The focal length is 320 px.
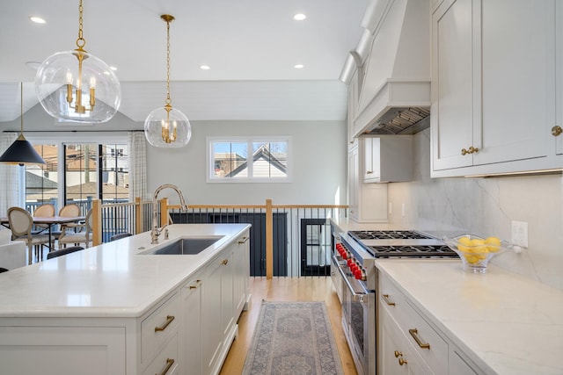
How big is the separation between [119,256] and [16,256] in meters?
3.16

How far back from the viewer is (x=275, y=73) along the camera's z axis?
4.34 meters

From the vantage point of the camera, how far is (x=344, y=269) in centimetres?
257

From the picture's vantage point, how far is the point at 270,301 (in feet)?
12.5

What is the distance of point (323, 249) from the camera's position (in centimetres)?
614

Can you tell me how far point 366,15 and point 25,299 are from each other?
3.01 metres

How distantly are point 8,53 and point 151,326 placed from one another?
431cm

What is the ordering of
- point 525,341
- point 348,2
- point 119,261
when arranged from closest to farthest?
1. point 525,341
2. point 119,261
3. point 348,2

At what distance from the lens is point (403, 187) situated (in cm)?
330

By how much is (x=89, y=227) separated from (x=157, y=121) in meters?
3.25

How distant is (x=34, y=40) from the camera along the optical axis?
3455 millimetres

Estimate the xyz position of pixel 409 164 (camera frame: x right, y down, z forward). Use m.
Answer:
(1.21, -0.22, 3.04)

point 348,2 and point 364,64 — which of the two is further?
point 364,64

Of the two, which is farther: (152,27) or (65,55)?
(152,27)

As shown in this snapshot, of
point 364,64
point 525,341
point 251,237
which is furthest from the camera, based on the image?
point 251,237

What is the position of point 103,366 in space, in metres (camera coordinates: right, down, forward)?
(-0.61, 0.61, 1.10)

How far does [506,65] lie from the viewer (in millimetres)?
1174

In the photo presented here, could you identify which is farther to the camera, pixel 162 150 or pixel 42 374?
pixel 162 150

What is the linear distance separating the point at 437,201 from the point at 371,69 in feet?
3.75

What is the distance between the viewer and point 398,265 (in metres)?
1.72

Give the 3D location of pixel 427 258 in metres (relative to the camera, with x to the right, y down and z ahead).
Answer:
(0.81, 0.40, 1.80)

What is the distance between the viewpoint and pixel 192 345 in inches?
64.7

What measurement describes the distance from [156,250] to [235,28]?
2186mm
